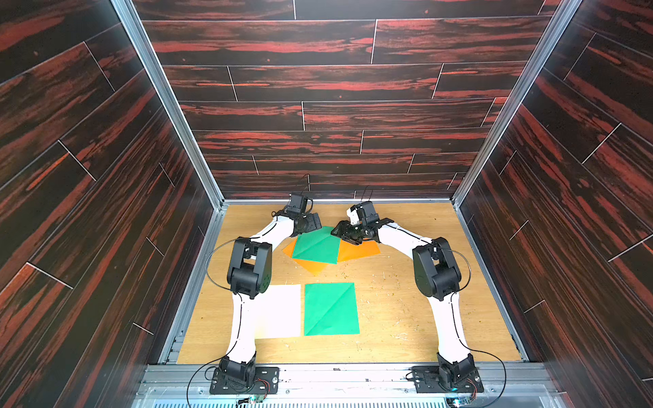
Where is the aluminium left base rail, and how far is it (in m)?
(170, 354), 0.822 m
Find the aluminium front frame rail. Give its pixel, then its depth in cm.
(187, 385), 68.6 cm
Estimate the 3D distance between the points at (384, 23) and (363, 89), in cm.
17.8
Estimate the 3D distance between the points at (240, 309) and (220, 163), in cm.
71.6
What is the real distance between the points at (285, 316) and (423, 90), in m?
0.91
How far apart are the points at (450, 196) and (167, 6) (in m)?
1.30
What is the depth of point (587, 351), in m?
0.64
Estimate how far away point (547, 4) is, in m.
0.68
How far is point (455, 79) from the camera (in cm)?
82.4
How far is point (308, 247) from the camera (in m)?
1.06
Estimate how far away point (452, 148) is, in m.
1.03
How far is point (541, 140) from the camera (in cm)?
77.3
